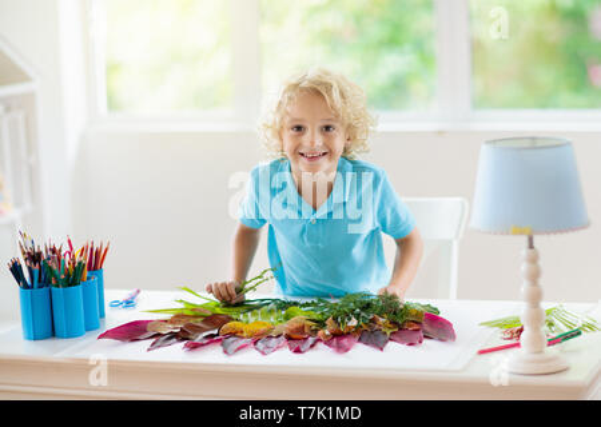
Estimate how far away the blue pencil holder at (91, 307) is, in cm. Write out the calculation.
Endpoints: (88, 275), (93, 331)
True size ~ 10.1 cm
Size in the image = sqrt((93 - 88)**2 + (331 - 275)**2) = 56 px
Focal length ~ 1440 px
Distance = focal length * true size / size in the image = 1440 * 10.1 / 56 = 259.7 cm
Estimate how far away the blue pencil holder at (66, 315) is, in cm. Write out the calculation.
Endpoints: (66, 287), (69, 338)
True size ~ 9.1 cm
Size in the image = sqrt((69 - 66)**2 + (338 - 287)**2) = 51 px
Distance = focal length * true size / size in the image = 1440 * 9.1 / 51 = 256.9 cm
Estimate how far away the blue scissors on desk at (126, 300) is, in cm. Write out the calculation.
Endpoints: (108, 306), (140, 291)
True size ~ 6.9 cm
Size in the image = sqrt((140 - 108)**2 + (306 - 291)**2) = 35 px
Distance = focal length * true size / size in the image = 1440 * 6.9 / 35 = 283.9 cm
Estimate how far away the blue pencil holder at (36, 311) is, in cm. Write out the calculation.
Endpoints: (34, 288), (37, 340)
True size ~ 9.1 cm
Size in the image = sqrt((37 - 34)**2 + (340 - 288)**2) = 52 px
Distance = focal length * true size / size in the image = 1440 * 9.1 / 52 = 252.0 cm
